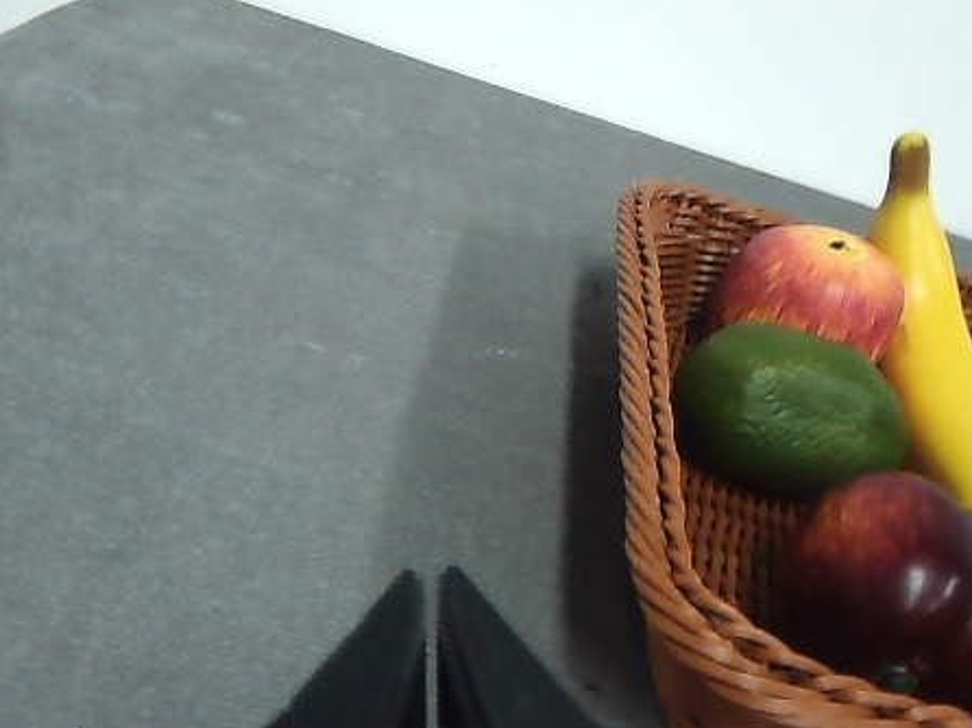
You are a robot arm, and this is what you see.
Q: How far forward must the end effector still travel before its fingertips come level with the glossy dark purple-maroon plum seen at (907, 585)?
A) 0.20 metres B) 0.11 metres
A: B
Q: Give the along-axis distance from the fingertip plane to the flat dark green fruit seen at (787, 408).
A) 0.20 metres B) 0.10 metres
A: A
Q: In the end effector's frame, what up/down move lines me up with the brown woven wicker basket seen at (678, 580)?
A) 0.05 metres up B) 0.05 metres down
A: B
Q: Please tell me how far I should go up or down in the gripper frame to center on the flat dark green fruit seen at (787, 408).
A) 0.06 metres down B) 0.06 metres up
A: A
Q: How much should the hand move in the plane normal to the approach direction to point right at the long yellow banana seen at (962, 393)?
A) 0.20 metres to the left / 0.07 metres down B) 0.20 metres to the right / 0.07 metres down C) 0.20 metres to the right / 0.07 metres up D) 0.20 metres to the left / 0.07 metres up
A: B
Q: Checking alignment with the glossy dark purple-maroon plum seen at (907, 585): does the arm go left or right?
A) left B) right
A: B
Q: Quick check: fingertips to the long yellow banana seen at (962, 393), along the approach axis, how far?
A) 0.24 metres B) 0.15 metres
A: A
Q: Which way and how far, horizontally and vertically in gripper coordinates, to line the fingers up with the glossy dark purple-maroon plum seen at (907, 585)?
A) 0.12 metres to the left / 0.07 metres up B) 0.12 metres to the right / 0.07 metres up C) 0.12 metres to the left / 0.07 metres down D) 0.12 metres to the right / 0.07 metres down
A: D
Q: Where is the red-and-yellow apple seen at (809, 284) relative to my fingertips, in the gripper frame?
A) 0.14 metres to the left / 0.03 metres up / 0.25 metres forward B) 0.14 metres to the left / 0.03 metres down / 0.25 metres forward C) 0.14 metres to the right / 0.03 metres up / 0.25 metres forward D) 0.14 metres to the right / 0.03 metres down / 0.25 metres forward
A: D
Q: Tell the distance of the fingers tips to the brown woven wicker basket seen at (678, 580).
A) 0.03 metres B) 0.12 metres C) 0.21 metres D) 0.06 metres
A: B
